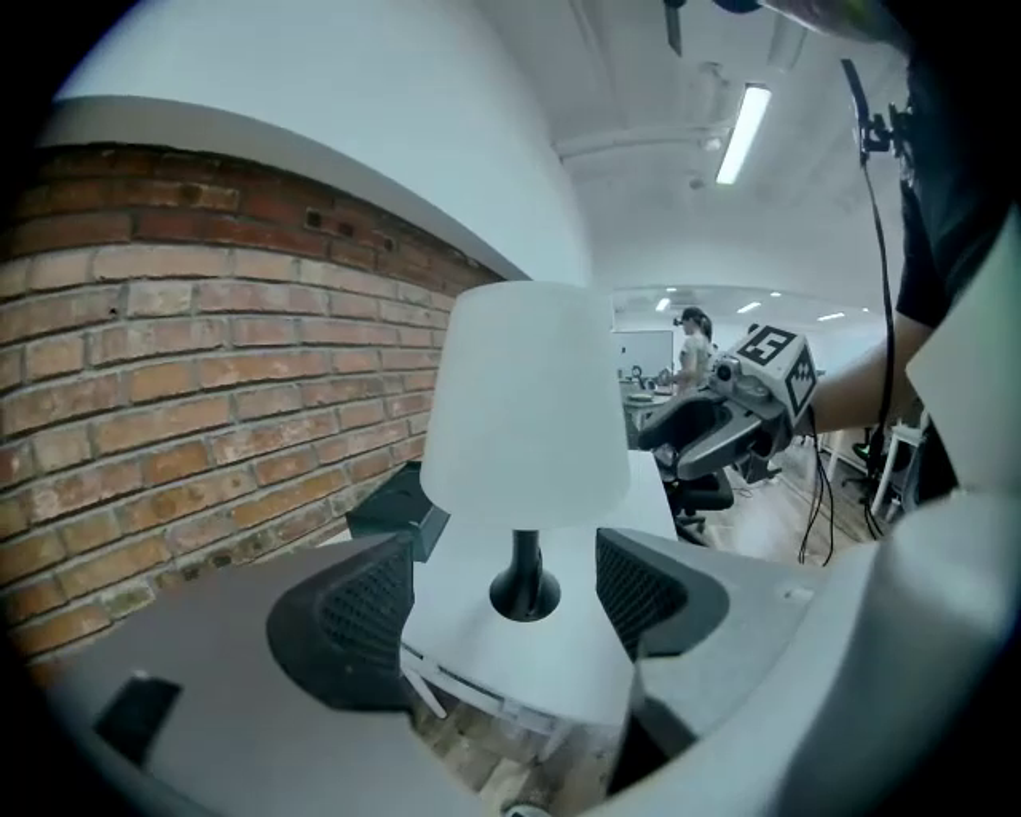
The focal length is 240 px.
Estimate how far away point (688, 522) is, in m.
1.282
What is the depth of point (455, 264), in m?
0.732
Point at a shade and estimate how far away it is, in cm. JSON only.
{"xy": [527, 444], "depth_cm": 16.4}
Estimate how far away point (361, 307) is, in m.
0.464
